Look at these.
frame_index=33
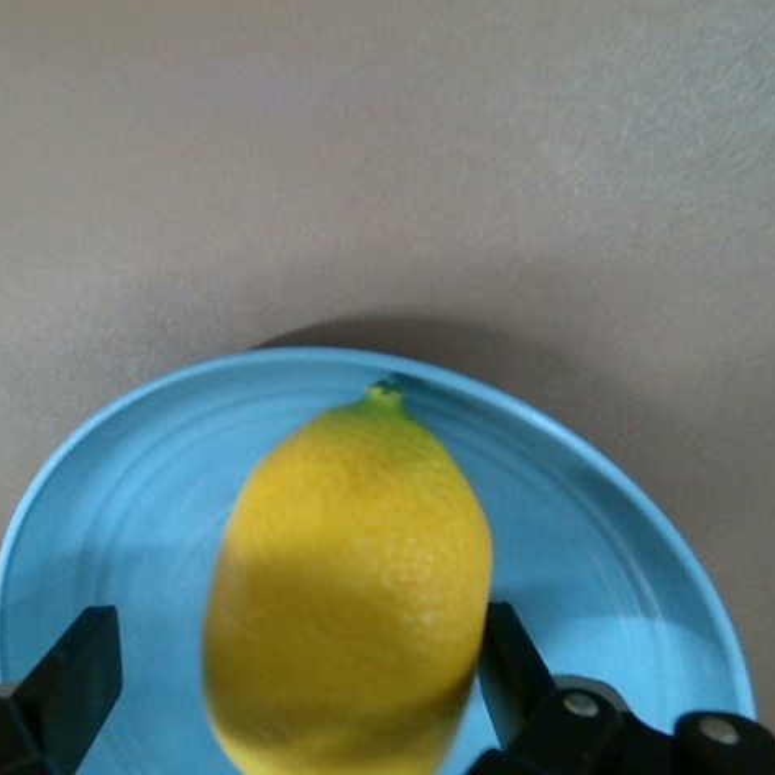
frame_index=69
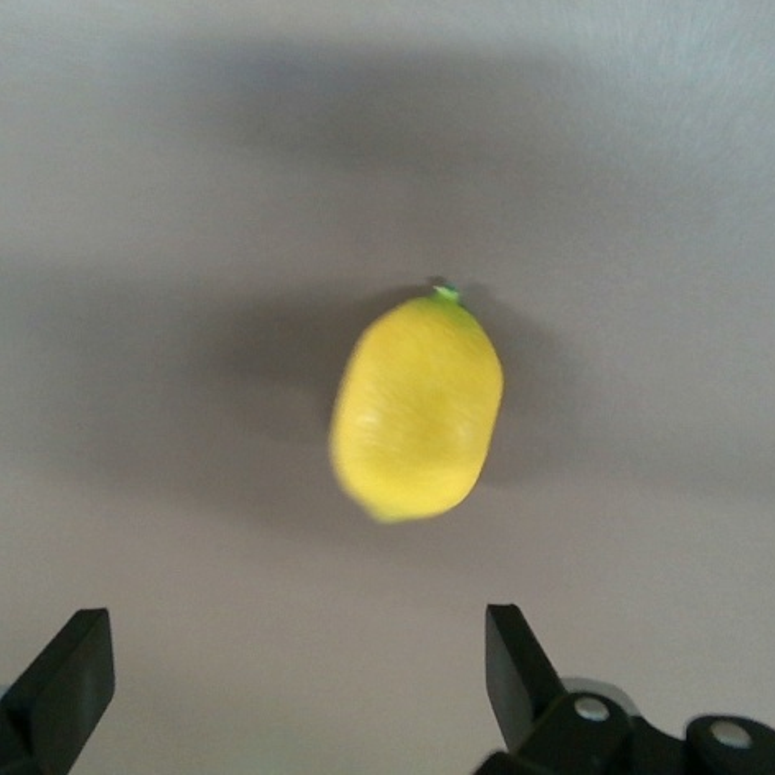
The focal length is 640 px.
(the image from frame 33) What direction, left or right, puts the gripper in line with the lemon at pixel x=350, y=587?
right
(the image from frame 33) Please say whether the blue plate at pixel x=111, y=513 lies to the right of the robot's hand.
nope
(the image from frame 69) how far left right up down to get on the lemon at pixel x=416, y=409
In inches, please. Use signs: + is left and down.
-1.5, -1.6
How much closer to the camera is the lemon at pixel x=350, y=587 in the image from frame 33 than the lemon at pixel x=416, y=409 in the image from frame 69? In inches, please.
4.6
